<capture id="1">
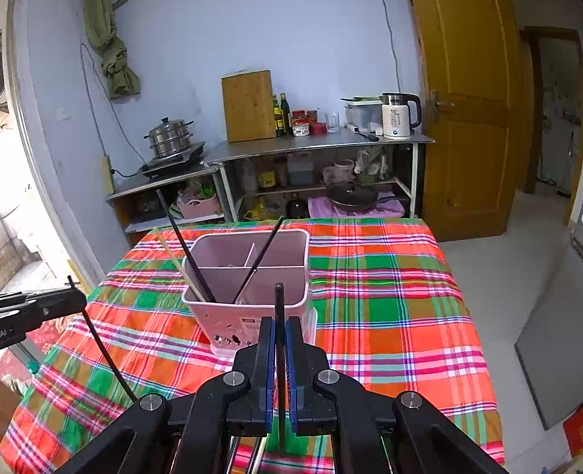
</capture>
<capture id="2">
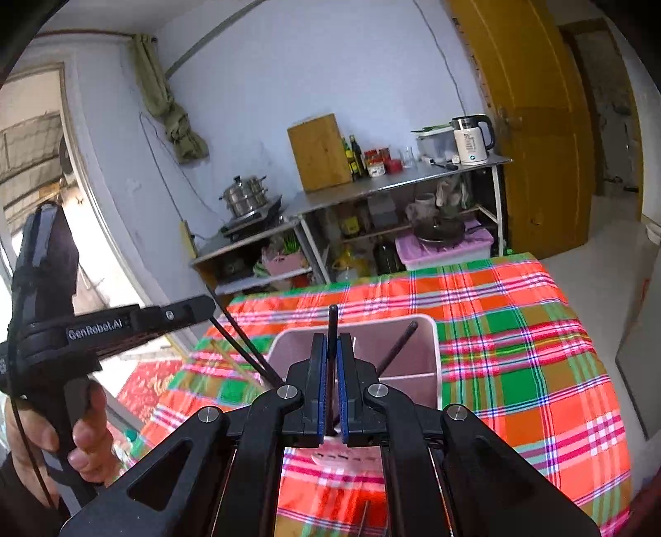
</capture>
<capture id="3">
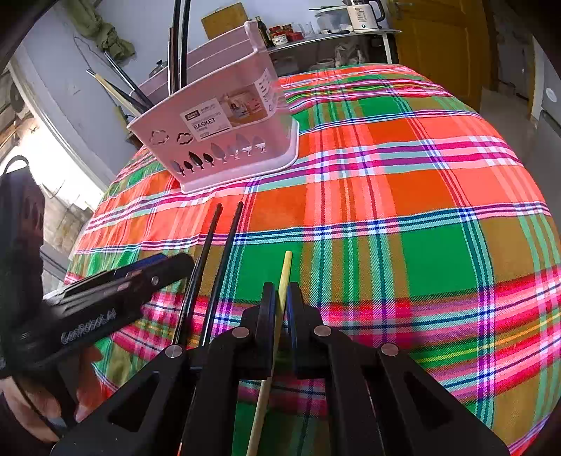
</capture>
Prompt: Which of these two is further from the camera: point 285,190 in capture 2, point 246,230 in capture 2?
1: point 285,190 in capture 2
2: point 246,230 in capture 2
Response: 1

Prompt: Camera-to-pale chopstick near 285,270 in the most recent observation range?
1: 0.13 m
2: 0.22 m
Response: 1

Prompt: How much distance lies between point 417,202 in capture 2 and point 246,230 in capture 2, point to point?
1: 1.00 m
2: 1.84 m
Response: 1

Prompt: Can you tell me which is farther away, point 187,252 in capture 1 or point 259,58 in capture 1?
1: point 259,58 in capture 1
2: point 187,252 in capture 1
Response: 1

